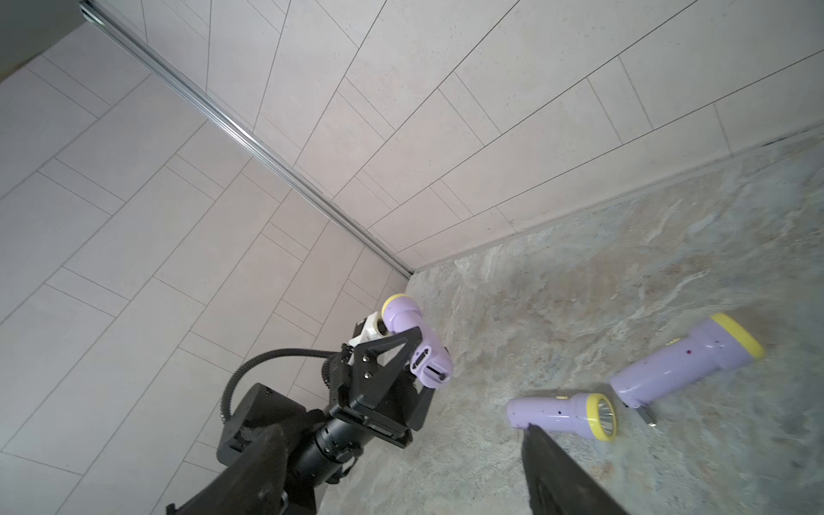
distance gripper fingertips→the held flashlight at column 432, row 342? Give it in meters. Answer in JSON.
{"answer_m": 0.199}
